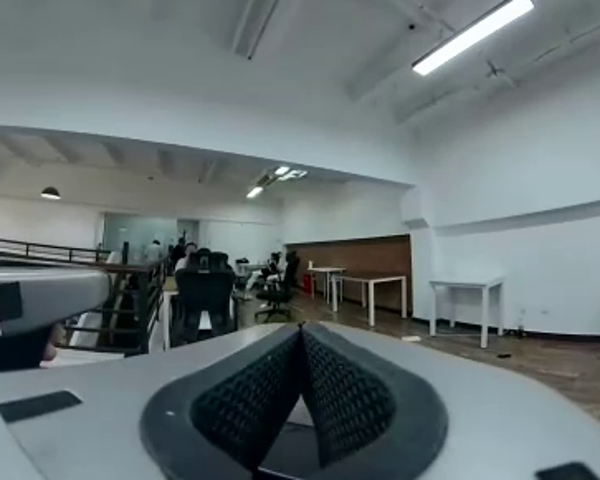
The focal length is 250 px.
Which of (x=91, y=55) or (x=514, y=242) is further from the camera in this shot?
(x=514, y=242)

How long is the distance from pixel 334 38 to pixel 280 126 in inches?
53.34

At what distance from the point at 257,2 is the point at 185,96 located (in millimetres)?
1333

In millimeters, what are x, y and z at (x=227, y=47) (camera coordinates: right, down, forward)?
(-962, -2459, 2600)

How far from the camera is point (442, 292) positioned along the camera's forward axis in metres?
3.837

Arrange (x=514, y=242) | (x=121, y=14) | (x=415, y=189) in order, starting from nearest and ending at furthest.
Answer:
(x=121, y=14), (x=514, y=242), (x=415, y=189)

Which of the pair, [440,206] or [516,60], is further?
[440,206]

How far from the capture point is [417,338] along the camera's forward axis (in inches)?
132.37

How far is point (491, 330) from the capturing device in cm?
309.9

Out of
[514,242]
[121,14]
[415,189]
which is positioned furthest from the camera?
[415,189]

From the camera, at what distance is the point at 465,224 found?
338.8 cm

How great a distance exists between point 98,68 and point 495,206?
17.256 feet

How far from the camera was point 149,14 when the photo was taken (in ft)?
6.472

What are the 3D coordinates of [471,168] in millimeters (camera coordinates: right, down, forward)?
(2539, -986, 3158)

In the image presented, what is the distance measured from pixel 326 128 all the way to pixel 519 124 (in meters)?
2.657

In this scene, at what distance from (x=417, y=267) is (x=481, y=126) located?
8.145 ft

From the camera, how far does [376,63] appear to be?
2.922 metres

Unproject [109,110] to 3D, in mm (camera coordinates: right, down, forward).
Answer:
(-2019, -1293, 2036)

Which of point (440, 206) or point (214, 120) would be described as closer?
point (214, 120)

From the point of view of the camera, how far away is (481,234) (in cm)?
319.3

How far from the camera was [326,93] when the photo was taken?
324.3 cm

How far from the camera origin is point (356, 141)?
3412 mm

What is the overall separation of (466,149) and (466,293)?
218.3 cm
